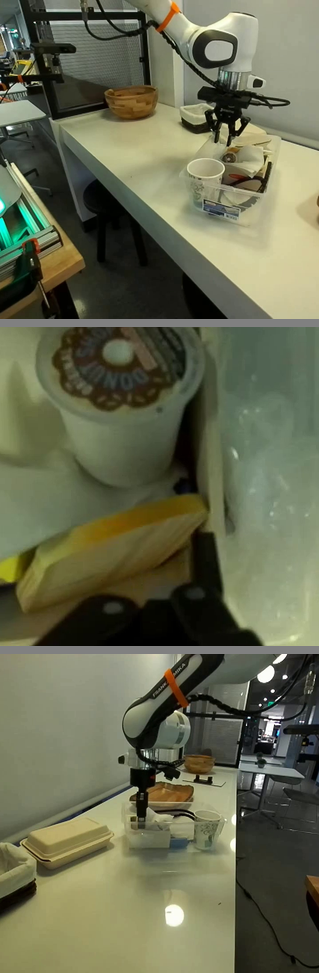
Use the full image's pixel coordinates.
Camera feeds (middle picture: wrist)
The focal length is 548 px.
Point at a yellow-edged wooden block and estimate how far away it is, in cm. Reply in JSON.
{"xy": [107, 545], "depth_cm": 17.0}
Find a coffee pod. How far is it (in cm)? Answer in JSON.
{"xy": [122, 388], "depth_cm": 15.6}
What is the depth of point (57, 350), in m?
0.16
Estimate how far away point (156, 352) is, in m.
0.16
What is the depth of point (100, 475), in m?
0.18
